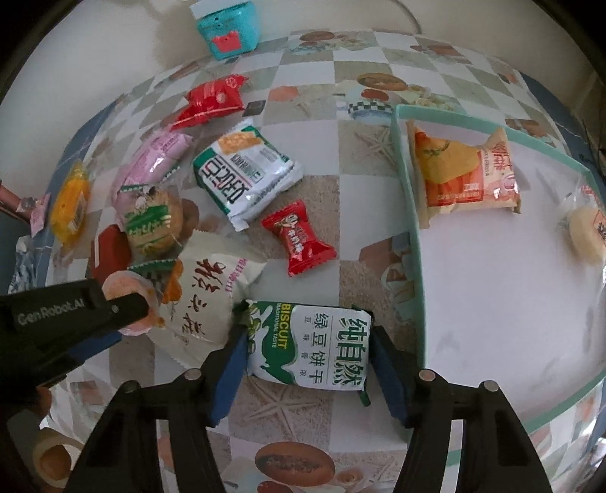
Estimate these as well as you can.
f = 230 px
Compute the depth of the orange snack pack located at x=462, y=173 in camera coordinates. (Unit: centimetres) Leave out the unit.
10.3

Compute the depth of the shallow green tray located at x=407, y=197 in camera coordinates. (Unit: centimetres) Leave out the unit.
12.0

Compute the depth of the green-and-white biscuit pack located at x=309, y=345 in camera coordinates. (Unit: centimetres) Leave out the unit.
10.4

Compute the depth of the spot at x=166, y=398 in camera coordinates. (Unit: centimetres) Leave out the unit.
6.3

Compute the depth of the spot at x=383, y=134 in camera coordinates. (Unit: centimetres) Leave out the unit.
15.7

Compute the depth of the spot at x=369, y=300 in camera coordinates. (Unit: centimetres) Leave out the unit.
13.1

